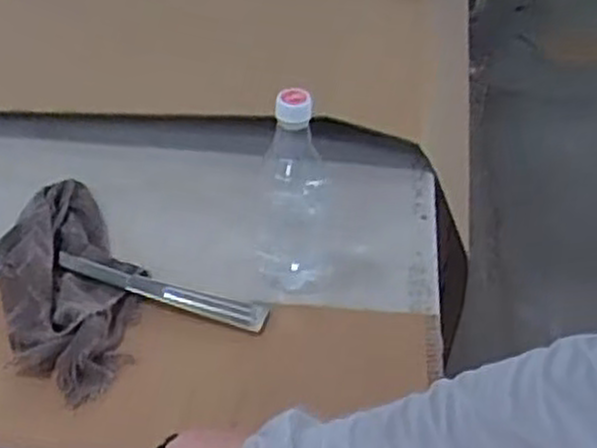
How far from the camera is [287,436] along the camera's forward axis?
1.681 feet

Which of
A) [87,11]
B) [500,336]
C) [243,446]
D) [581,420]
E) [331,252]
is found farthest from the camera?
[500,336]

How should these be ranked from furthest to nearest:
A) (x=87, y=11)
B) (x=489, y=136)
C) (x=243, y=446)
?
(x=489, y=136), (x=87, y=11), (x=243, y=446)

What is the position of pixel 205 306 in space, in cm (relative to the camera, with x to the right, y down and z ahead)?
(-9.0, 8.0, 76.8)

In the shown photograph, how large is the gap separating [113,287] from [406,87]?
0.78m

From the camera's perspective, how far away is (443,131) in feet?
4.82

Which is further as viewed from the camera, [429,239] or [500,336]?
[500,336]

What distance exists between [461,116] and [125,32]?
2.024ft

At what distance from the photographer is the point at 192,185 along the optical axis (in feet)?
2.98

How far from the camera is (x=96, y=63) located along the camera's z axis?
141.7 centimetres

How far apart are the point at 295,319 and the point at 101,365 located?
0.19 metres

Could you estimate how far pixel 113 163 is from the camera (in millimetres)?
956

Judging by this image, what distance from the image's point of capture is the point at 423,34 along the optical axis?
4.339ft

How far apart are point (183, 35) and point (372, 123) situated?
368mm

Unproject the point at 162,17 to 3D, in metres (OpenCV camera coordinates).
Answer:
(-0.229, -0.348, 1.335)

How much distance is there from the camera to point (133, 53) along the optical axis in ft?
4.58

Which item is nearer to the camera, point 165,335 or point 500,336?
point 165,335

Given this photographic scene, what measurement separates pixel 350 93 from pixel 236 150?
1.598ft

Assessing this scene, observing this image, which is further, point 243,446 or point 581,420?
point 243,446

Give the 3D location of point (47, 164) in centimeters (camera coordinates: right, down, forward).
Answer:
(-30.3, -7.2, 95.4)

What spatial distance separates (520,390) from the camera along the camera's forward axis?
1.490 ft

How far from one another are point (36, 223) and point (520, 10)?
220.4 centimetres

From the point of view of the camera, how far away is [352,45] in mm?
1300
